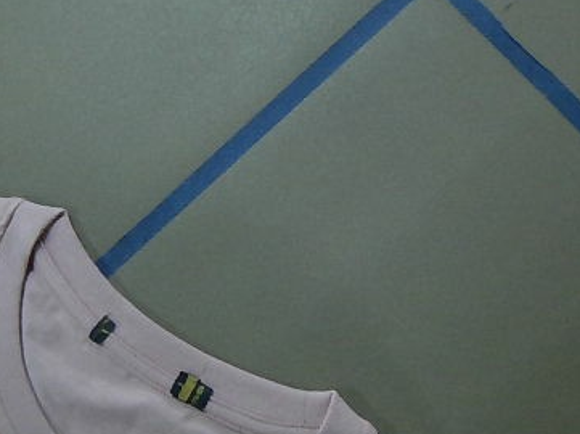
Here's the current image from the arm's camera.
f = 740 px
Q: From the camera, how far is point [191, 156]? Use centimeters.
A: 35.0 centimeters
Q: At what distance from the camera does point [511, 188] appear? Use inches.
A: 12.7 inches
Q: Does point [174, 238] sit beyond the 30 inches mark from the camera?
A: No
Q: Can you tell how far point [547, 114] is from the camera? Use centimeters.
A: 32.5 centimeters
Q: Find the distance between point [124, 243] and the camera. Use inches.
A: 13.7 inches
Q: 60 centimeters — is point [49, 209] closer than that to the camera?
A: Yes
